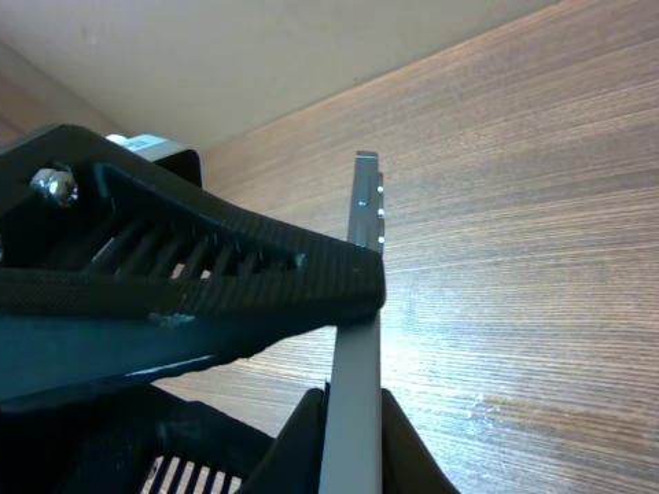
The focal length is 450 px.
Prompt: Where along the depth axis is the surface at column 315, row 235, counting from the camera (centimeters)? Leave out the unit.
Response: 8.5

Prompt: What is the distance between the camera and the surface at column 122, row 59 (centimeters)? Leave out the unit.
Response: 68.9

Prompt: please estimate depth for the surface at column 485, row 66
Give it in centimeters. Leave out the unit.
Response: 43.6

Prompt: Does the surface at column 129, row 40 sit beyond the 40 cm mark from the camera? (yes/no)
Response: yes

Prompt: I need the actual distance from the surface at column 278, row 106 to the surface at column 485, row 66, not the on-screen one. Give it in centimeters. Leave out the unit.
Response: 33.5

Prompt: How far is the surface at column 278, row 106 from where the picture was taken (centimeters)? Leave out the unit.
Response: 67.5

